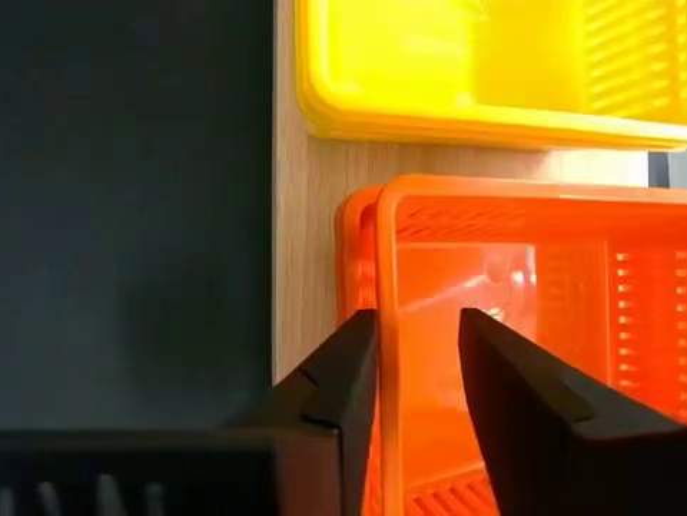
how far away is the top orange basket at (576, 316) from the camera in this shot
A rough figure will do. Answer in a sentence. In this image, the depth of the top orange basket at (576, 316) is roughly 8 inches.
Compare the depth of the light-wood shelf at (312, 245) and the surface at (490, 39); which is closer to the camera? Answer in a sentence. Of the light-wood shelf at (312, 245) and the surface at (490, 39), the shallower in depth is the light-wood shelf at (312, 245).
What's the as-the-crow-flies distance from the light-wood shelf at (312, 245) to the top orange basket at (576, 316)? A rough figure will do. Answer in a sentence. The actual distance between the light-wood shelf at (312, 245) and the top orange basket at (576, 316) is close to 5 inches.
